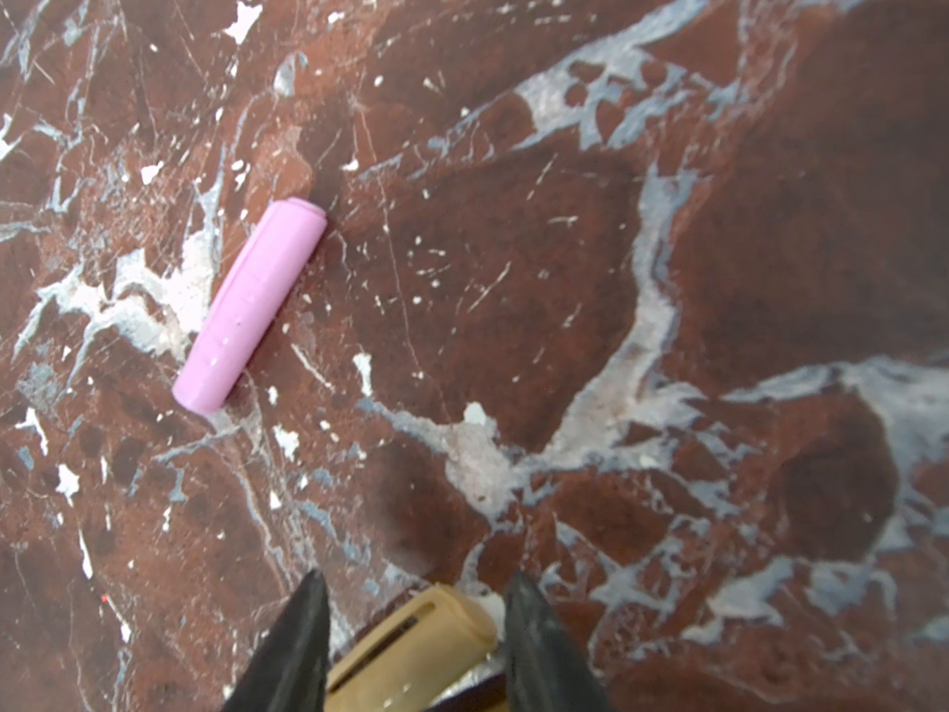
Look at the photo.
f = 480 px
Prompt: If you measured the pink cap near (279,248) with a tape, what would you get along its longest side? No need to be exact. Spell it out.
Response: Fifty-eight millimetres.

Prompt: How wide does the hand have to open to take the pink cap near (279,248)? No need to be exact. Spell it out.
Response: Sixteen millimetres.

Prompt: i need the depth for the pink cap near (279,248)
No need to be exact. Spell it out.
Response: One hundred seventeen millimetres.

